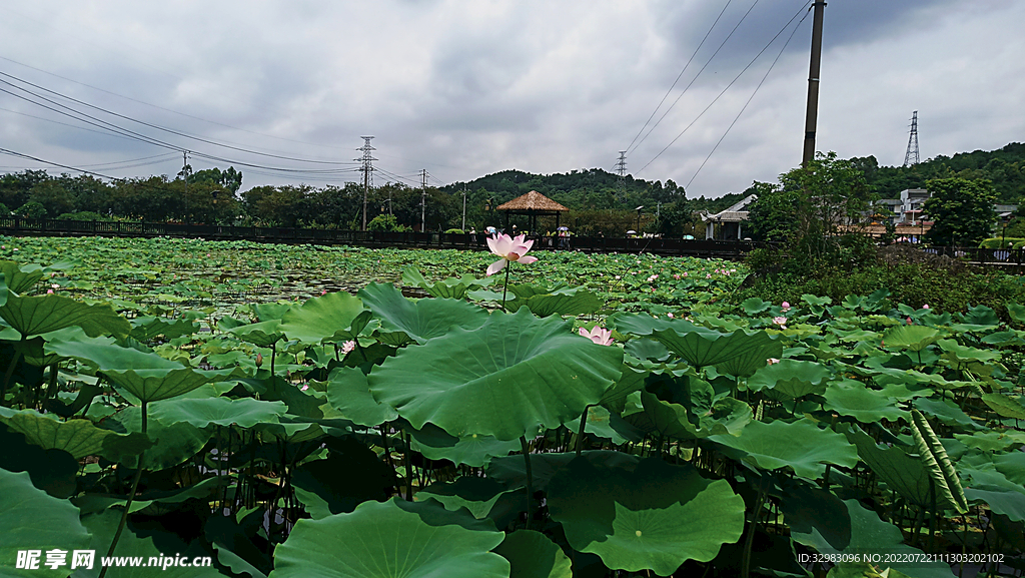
<question>Estimate depth: the lotus leaf at pixel (497, 378). (in m) Roughly is fine.</question>
<answer>1.4</answer>
<question>Give the depth of the lotus stem at pixel (528, 480) relative to the camera. (in m) Roughly is fine.</question>
<answer>1.5</answer>
<question>Determine the length of the lotus leaf at pixel (497, 378). (in m) Roughly is fine.</question>
<answer>0.6</answer>
